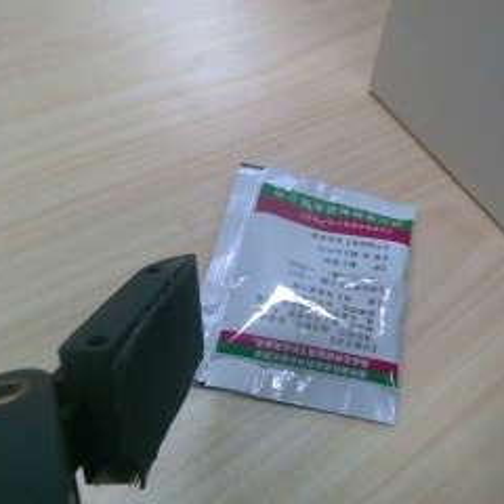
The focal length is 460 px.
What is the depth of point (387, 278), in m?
0.161
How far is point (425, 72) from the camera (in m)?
0.180
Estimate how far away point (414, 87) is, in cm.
18.9
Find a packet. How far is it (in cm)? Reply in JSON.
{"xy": [305, 280], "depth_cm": 15.8}
